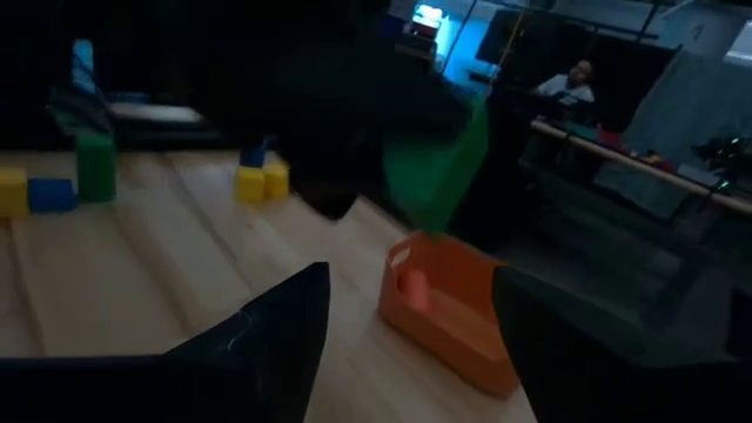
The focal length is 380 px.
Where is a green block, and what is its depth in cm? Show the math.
Pixel: (95, 146)
Edge pixels: (96, 134), (96, 201)
Size in pixels = 201 - 134 = 67 px
True size: about 6.5 cm
Distance from the camera = focal length * true size / size in pixels = 380 * 6.5 / 67 = 36.9 cm
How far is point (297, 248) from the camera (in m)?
0.408
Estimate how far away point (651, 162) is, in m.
2.388
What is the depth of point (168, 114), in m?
0.594
